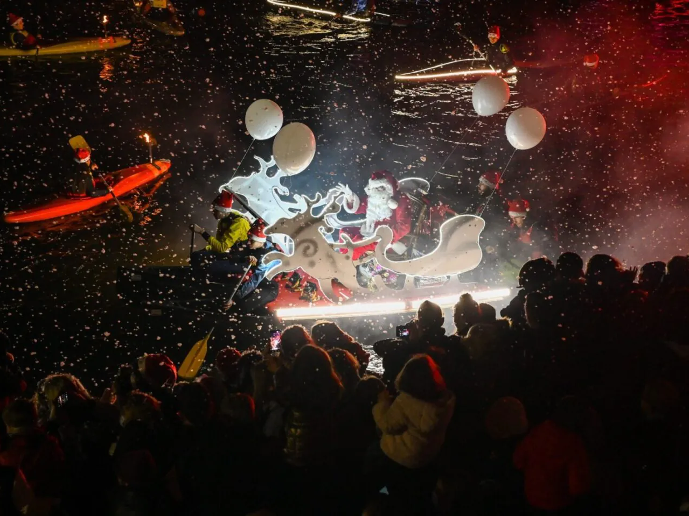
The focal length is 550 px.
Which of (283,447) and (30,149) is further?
(30,149)

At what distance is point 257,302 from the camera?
6.31m

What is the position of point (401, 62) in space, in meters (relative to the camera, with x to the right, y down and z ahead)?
(1.62, -5.63, 15.77)

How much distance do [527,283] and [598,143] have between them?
10.8m

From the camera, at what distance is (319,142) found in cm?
1301

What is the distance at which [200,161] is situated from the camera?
467 inches

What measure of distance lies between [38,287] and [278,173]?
380 centimetres

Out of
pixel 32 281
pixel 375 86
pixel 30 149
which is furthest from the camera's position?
pixel 375 86

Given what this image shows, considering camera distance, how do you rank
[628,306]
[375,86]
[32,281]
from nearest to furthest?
[628,306]
[32,281]
[375,86]

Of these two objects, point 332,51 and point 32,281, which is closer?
point 32,281

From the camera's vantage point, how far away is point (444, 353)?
2.98 metres

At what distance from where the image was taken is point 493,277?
7.49 m

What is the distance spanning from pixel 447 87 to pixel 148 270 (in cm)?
1138

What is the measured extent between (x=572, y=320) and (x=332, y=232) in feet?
12.8

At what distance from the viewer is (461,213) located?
299 inches

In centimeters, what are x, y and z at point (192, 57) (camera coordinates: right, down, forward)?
(-417, -551, 1497)

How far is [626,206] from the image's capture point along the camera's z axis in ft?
36.7

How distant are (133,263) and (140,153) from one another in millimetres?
4031

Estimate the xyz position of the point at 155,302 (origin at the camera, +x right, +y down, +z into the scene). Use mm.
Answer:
(-2112, 493, 6083)

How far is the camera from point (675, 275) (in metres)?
3.92

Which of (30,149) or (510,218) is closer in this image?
(510,218)

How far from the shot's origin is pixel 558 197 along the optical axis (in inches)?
447

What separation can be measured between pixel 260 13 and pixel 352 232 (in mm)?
12378
